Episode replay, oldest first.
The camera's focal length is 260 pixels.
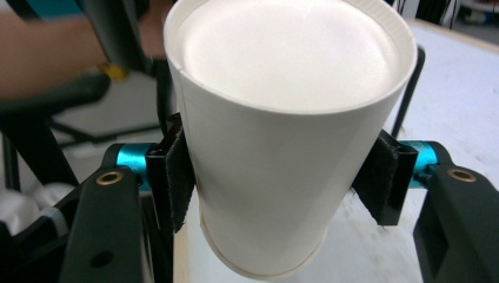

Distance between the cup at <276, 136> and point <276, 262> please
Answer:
around 7.4 cm
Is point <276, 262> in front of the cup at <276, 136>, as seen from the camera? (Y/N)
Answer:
N
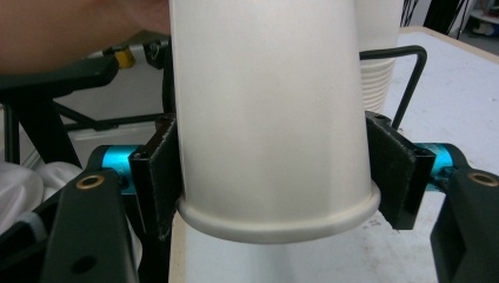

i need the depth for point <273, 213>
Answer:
around 7.4 cm
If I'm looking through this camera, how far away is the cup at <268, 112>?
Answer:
around 7.3 cm
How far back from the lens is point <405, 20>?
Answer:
around 112.2 cm
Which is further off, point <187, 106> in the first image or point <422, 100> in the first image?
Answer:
point <422, 100> in the first image
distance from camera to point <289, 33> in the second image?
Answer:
around 7.1 cm
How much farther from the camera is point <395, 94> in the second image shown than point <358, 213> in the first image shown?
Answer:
14.6 cm
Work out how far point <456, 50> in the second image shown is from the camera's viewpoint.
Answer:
around 47.6 cm
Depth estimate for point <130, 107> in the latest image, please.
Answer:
around 158.2 cm
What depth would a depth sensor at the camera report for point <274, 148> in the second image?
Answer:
around 7.3 cm
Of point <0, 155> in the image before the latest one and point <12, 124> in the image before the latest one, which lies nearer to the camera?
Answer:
point <12, 124> in the image before the latest one
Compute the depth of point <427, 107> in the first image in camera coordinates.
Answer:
around 32.8 cm
